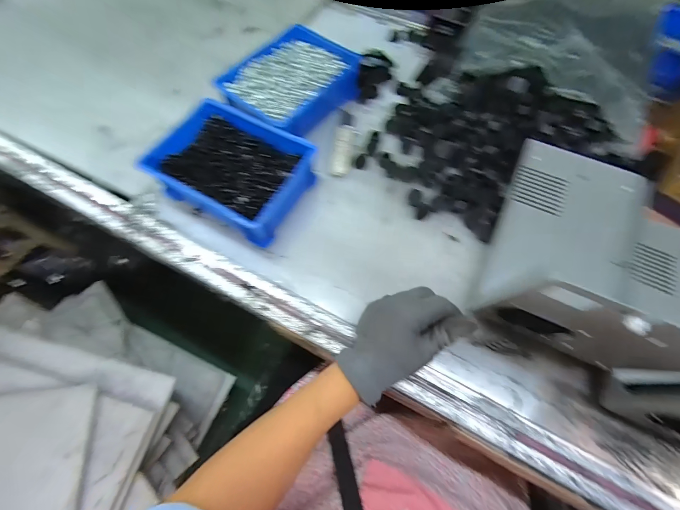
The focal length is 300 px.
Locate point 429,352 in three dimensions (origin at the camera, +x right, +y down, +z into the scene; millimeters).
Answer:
(86, 93, 289)

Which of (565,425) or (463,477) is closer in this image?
(565,425)

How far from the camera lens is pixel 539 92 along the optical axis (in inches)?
18.49

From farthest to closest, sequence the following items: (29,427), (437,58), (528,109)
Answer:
(29,427), (437,58), (528,109)

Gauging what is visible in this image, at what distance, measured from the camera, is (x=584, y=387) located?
0.34 meters

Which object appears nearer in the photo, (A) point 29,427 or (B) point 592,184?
(B) point 592,184

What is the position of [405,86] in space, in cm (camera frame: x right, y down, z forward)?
(11.4, -29.1, 51.9)

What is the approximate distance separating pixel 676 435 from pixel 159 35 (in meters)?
0.93

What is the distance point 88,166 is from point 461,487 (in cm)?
74.4

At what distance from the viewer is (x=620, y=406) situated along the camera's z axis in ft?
0.98

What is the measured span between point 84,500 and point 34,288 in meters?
0.64

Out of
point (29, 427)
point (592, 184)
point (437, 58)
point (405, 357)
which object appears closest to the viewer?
point (405, 357)

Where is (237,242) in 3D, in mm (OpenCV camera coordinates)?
(-141, -17, 415)

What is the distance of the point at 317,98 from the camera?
45.0 centimetres

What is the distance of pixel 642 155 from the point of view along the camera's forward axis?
1.345ft

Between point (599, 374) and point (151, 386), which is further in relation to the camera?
point (151, 386)

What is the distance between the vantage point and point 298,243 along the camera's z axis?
41.2 cm

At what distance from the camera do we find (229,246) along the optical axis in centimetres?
41.3

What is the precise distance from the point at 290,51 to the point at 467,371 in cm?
54.0

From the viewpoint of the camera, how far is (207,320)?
109.0 cm

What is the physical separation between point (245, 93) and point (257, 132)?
0.08 m

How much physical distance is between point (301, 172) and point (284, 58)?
0.23m

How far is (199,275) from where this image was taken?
1.299 ft
